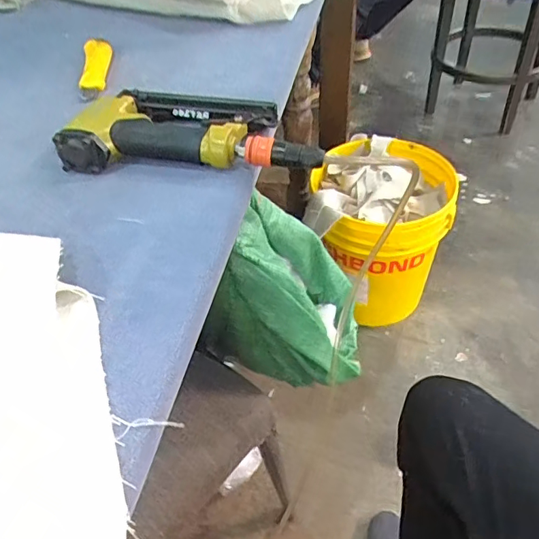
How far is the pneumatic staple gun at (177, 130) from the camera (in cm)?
53.3
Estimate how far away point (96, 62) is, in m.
0.676
